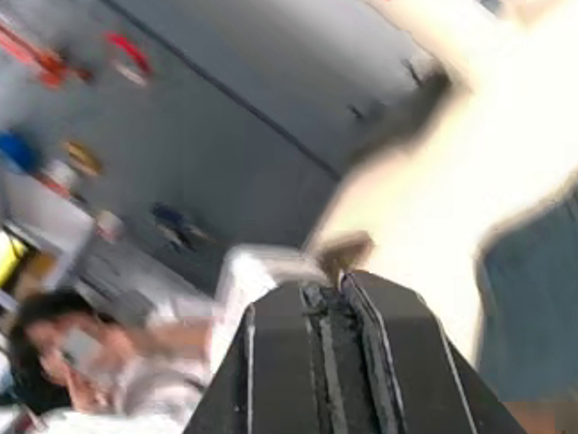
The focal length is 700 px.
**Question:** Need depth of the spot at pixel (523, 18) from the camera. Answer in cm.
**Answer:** 67.8

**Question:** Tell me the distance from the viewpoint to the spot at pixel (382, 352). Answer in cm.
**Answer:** 7.0

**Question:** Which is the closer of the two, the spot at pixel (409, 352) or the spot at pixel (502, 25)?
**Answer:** spot at pixel (409, 352)

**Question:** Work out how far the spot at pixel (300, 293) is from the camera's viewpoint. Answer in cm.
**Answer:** 8.4

